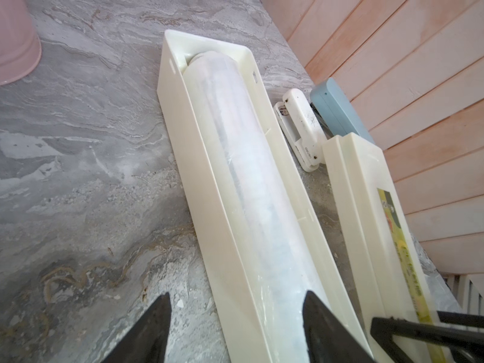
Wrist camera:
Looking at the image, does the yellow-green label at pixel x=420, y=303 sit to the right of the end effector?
Yes.
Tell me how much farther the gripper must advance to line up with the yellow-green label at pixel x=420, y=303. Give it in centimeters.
5.2 cm.
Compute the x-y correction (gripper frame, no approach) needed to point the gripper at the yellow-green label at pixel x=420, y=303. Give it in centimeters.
Right: 16.0 cm, then down: 7.7 cm.
